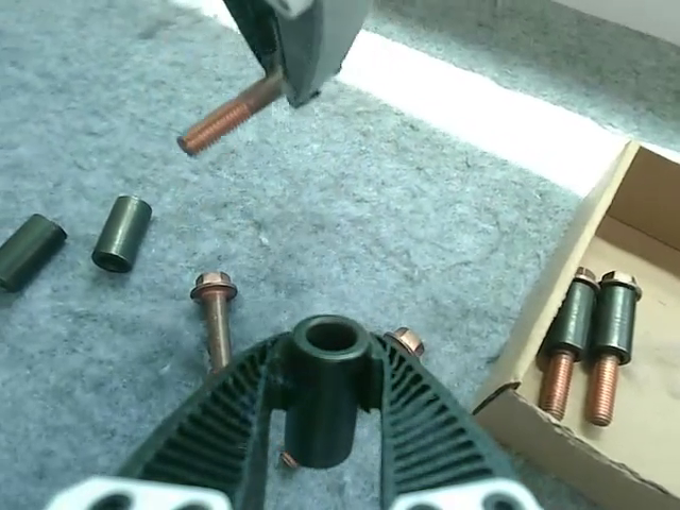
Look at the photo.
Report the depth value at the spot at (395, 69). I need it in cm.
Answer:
32.9 centimeters
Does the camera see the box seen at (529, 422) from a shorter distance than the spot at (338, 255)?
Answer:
Yes
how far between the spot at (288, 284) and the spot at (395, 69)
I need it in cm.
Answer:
18.2 centimeters
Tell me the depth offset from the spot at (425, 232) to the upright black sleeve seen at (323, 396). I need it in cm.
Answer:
-14.7 centimeters
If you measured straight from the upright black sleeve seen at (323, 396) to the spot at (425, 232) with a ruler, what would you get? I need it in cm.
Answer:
16.1 centimeters
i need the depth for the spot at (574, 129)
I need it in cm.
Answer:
31.2 centimeters
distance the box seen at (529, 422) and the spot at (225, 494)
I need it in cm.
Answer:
12.7 centimeters
